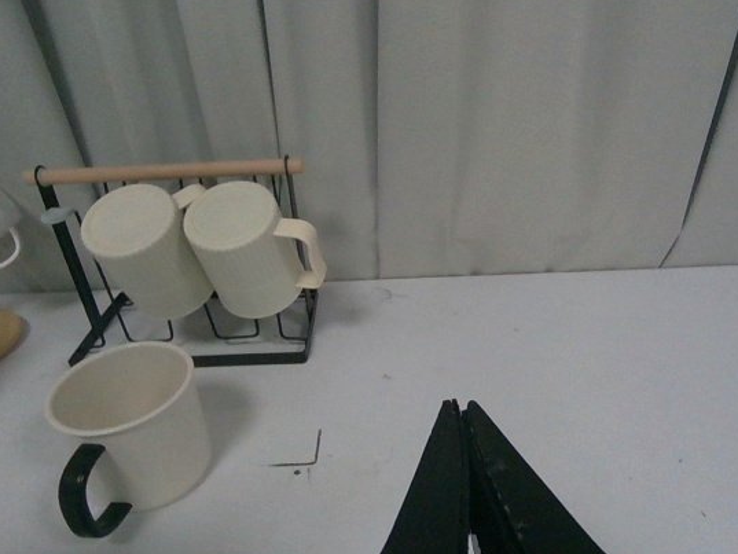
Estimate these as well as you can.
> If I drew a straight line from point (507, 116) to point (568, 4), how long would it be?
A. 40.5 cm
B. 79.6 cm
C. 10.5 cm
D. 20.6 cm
C. 10.5 cm
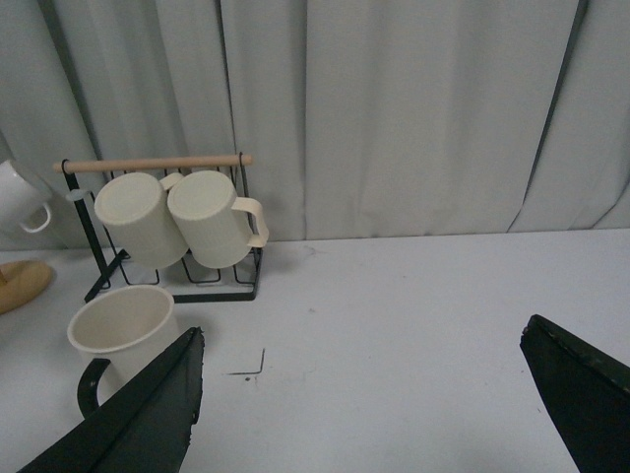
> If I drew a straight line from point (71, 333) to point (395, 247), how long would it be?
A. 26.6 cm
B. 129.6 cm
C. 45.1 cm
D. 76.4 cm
C. 45.1 cm
